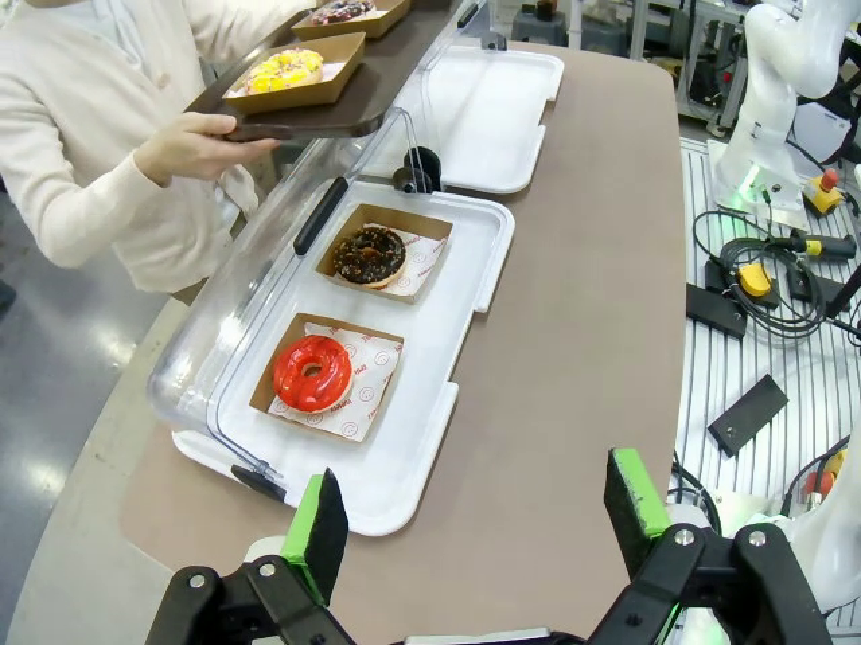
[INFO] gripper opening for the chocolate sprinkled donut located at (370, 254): 9.5 cm.
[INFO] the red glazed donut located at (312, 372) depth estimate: 53.3 cm.
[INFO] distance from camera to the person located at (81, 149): 51.3 cm.
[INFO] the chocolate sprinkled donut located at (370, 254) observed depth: 61.6 cm.
